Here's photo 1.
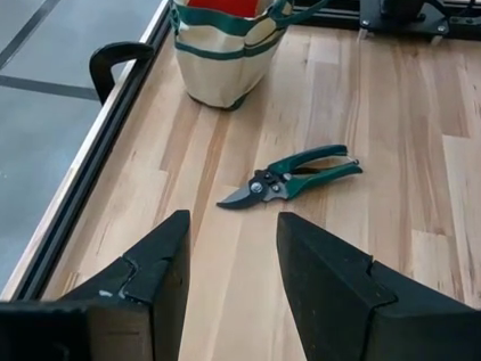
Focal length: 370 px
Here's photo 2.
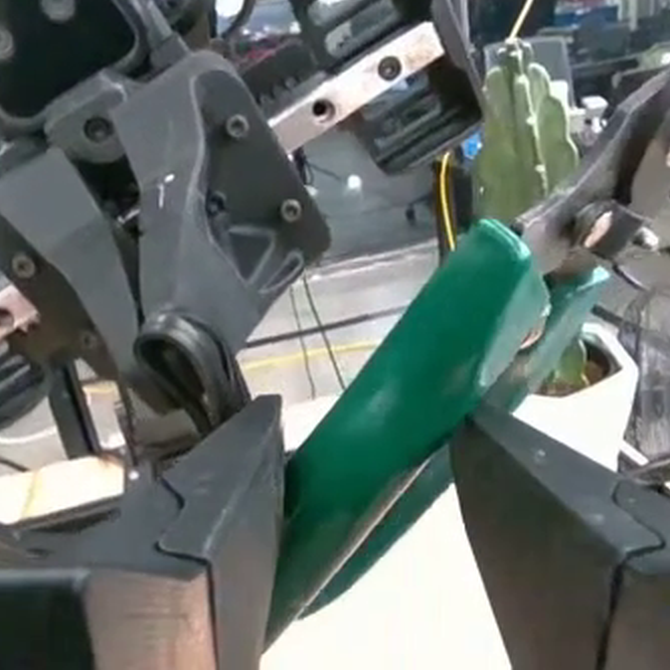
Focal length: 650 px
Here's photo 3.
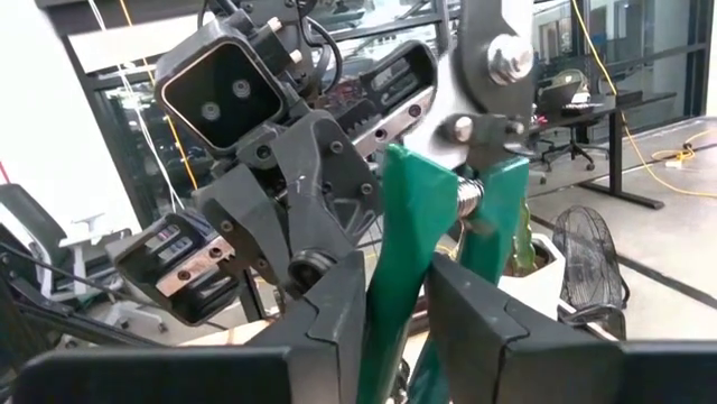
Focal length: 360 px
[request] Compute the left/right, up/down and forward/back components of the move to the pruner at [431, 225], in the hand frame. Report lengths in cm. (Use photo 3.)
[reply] 0.7 centimetres to the right, 1.6 centimetres up, 0.8 centimetres back
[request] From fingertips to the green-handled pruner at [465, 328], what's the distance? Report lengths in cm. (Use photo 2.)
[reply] 2.5 centimetres
